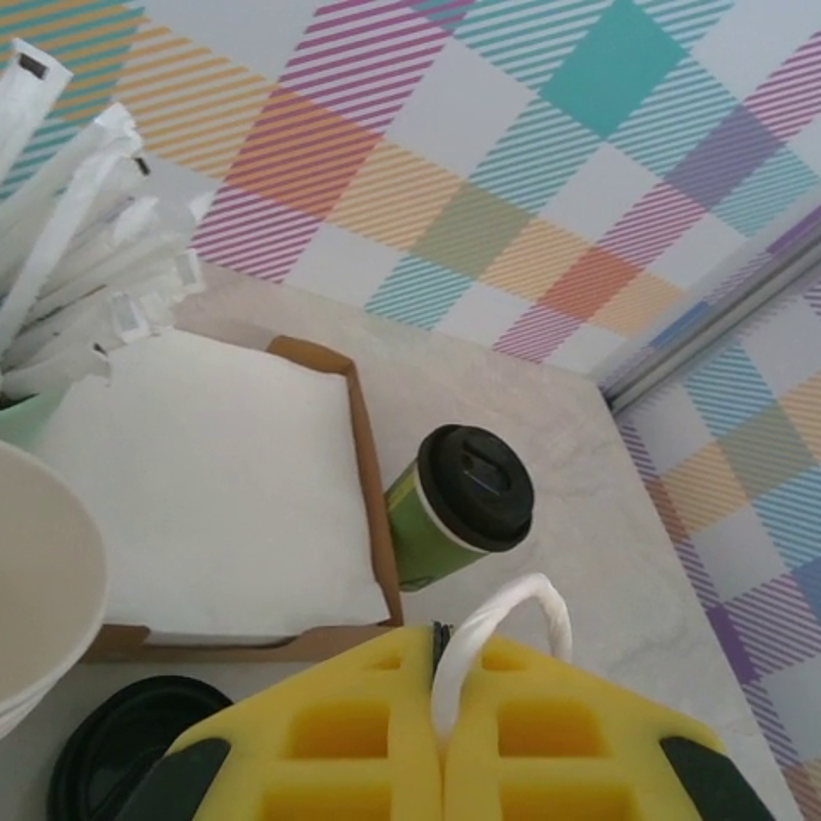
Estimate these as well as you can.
The takeout coffee at pixel (454, 512) has a width of 9.6 cm.
Of the pair the takeout coffee at pixel (454, 512) and the loose black lid at pixel (124, 770), the one farther out is the takeout coffee.
